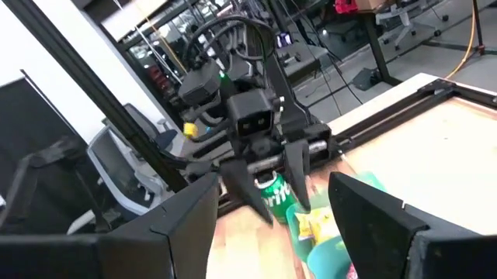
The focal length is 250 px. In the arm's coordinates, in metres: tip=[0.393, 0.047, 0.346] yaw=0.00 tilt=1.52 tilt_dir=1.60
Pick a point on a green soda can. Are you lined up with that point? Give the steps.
Green soda can: at (276, 194)
Going straight down, the gripper lands: below the picture
Offset right in the picture ≈ -0.096 m
Offset up in the picture ≈ 0.341 m
Picture right, in the arm's axes = (cos(yaw), sin(yaw)) = (cos(0.00), sin(0.00)) = (1.000, 0.000)
Picture up, in the arm's axes = (-sin(yaw), cos(yaw)) = (0.000, 1.000)
Move = offset right × picture right + offset up × picture up = -0.096 × (1.000, 0.000) + 0.341 × (0.000, 1.000) = (-0.096, 0.341) m
Target = tip + move = (0.393, 0.047) + (-0.096, 0.341) = (0.297, 0.388) m
Length of the move = √((-0.096)² + 0.341²) = 0.354 m
Lined up (within 0.02 m)? 0.354 ≥ 0.02, so no
